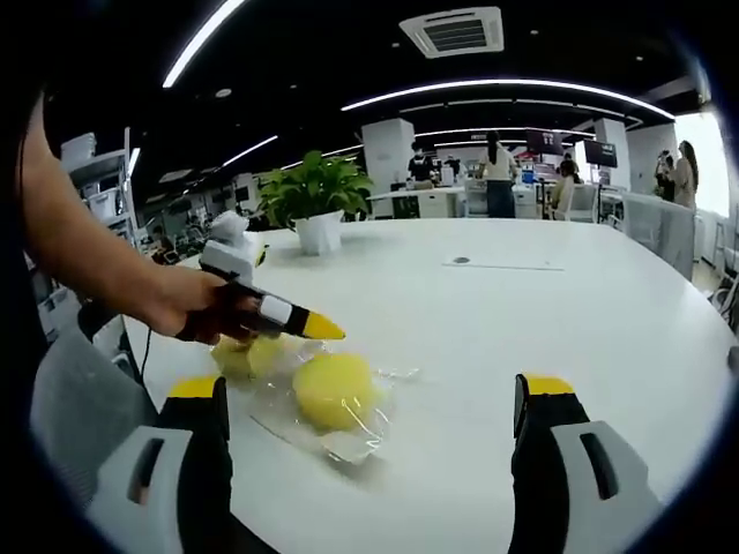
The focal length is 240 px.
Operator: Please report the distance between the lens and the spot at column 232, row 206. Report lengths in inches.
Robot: 206in
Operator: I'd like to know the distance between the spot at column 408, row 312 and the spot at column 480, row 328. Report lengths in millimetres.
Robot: 119mm
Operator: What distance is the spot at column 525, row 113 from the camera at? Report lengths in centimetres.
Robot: 386cm
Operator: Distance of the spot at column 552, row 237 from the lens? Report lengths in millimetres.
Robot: 627mm
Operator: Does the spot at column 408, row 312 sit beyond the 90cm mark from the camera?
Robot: no
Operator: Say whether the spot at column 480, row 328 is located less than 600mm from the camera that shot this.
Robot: yes
